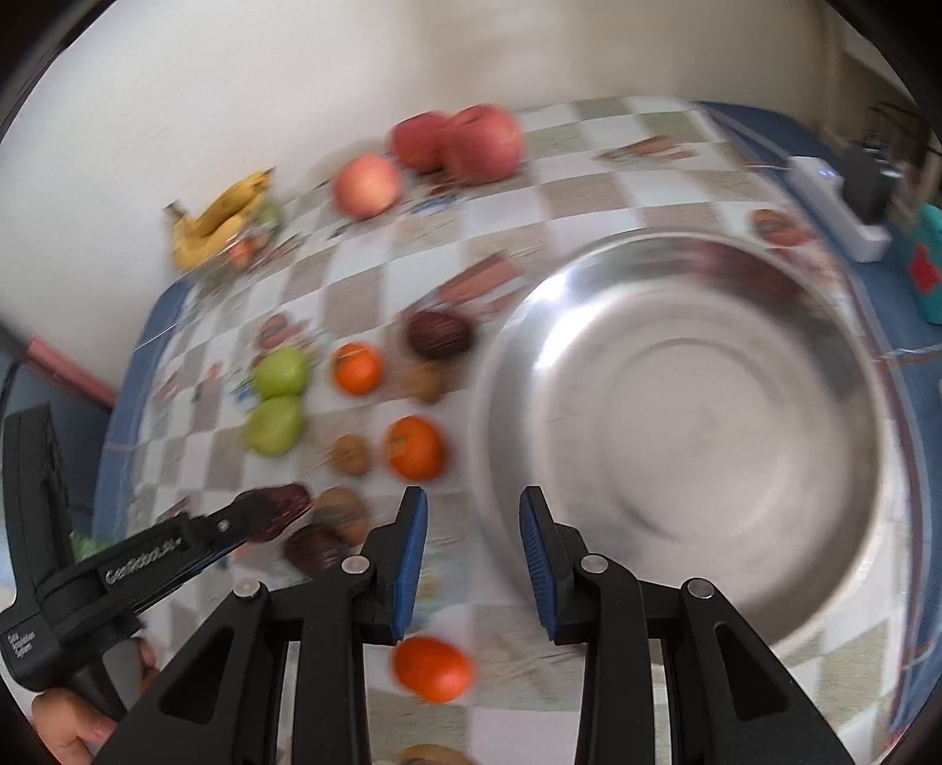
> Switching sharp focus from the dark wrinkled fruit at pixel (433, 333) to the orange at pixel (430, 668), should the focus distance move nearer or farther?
Nearer
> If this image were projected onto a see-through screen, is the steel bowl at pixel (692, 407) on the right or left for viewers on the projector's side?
Right
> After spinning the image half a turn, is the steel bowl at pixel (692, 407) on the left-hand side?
Yes
